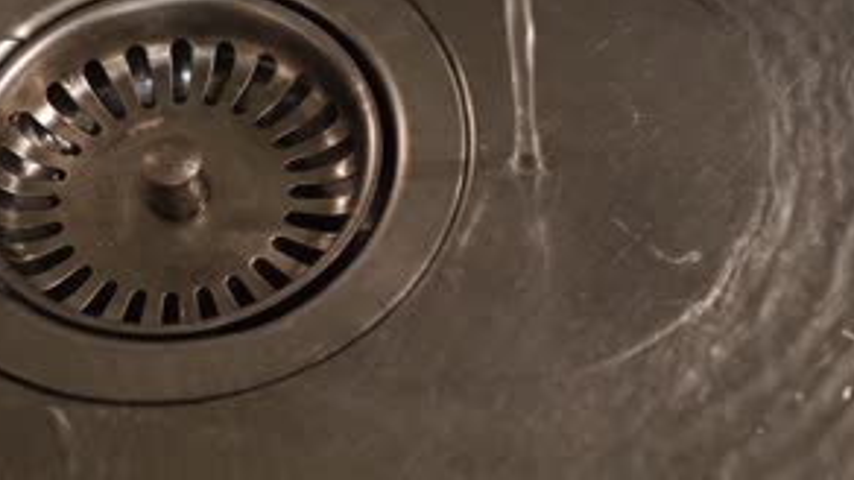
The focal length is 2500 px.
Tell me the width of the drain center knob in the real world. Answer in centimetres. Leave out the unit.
1.1
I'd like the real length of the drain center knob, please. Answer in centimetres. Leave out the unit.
1.5
